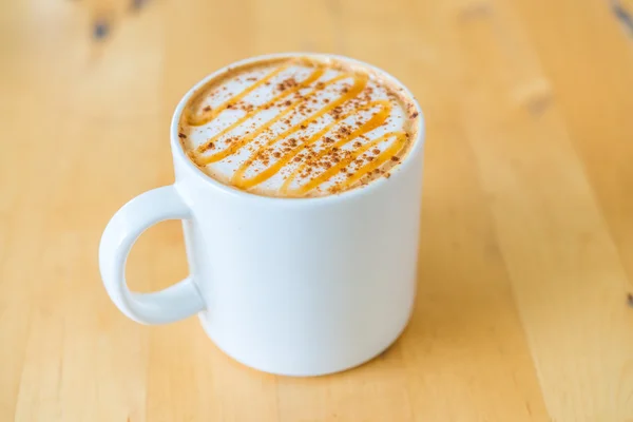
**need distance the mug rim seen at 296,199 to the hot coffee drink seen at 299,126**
1.7 inches.

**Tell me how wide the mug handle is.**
1.2 inches.

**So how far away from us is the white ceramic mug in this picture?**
15.9 inches.

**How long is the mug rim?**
3.3 inches.

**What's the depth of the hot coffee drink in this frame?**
16.8 inches.

